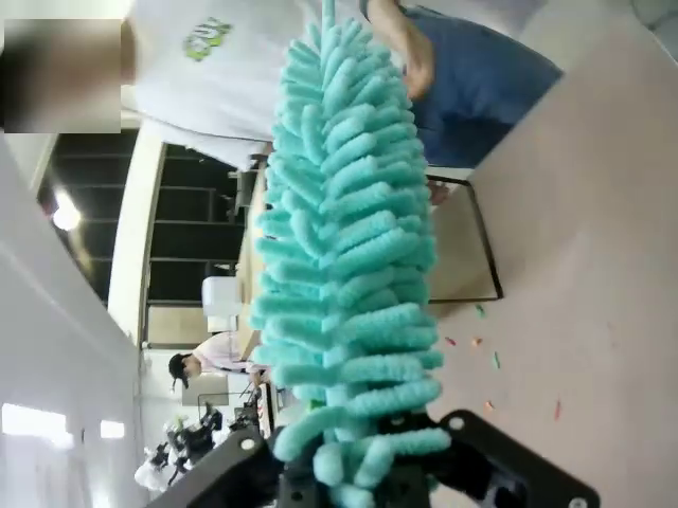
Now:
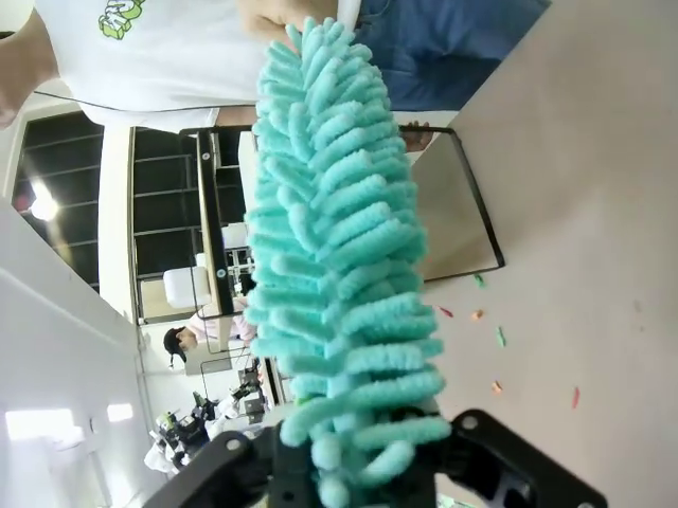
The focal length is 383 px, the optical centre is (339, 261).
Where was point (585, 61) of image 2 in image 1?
[577, 129]
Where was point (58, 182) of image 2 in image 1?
[82, 195]
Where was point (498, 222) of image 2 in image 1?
[500, 261]
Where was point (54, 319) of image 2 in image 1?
[63, 325]
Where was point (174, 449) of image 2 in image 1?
[178, 453]
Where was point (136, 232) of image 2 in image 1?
[152, 256]
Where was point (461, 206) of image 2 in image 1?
[470, 248]
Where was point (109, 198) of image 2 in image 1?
[129, 220]
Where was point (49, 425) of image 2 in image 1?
[42, 426]
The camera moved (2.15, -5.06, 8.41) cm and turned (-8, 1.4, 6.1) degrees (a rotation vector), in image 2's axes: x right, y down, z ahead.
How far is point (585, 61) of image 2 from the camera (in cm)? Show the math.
In image 1: (577, 129)
Lens distortion: too large to triangulate
Depth ≈ 28.5 cm
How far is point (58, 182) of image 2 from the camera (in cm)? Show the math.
In image 1: (82, 195)
Lens distortion: too large to triangulate
Depth ≈ 459.4 cm
